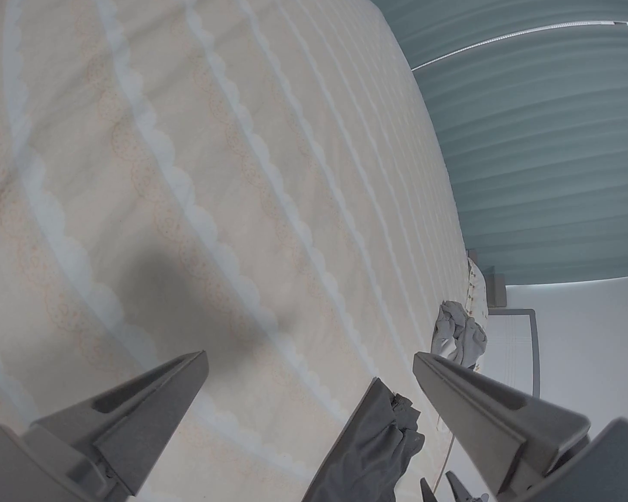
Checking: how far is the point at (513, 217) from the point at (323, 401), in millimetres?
1726
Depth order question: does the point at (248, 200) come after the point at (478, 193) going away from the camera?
nope
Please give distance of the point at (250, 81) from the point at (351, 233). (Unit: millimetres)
192
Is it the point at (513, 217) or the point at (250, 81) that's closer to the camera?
point at (250, 81)
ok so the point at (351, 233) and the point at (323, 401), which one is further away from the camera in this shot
point at (351, 233)
